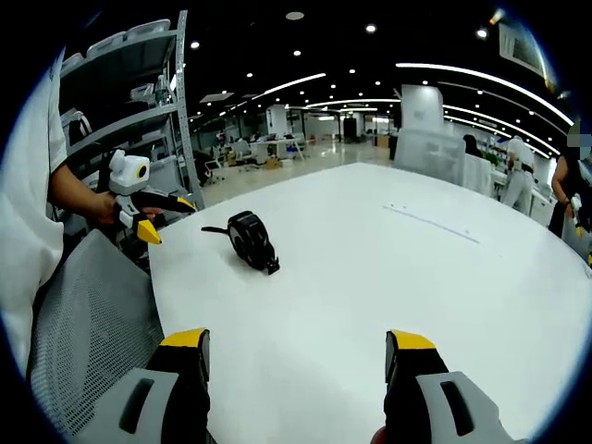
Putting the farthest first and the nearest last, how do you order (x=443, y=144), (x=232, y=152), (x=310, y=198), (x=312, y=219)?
(x=232, y=152) → (x=443, y=144) → (x=310, y=198) → (x=312, y=219)

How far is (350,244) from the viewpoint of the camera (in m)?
0.352

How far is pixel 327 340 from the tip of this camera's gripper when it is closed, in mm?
98

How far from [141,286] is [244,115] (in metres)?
6.565

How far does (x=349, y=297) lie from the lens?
9.84 inches

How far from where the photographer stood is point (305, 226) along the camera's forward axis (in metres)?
0.421

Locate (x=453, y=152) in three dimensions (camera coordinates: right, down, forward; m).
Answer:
(0.856, -0.454, 0.757)

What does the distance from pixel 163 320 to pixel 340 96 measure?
673.0 centimetres

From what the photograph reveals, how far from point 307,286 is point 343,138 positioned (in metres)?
6.177

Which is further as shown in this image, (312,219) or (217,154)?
(217,154)

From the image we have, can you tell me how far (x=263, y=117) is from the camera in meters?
5.517

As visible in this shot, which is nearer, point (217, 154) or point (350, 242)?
point (350, 242)

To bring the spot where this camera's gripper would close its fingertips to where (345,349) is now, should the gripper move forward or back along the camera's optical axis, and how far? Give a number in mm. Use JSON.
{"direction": "forward", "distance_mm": 61}

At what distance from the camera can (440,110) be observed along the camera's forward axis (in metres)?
2.836

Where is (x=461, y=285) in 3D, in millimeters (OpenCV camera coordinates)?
(263, 83, 229)

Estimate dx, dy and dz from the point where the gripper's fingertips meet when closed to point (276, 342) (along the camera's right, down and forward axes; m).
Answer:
(-0.030, 0.063, 0.074)

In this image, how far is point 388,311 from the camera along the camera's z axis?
22.1cm

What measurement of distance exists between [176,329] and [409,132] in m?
1.343

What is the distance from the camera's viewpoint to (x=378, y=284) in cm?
26.3

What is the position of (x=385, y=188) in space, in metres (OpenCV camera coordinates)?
(0.290, -0.155, 0.598)

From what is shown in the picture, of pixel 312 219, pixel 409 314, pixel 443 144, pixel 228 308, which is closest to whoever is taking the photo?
pixel 409 314

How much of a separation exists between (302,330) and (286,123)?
6.428 metres

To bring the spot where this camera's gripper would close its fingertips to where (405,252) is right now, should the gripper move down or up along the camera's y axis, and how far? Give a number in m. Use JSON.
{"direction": "up", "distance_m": 0.030}

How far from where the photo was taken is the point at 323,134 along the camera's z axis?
5630 mm

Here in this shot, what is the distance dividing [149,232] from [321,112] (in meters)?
6.583

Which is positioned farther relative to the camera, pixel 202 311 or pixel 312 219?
pixel 312 219

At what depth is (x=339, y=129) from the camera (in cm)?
535.3
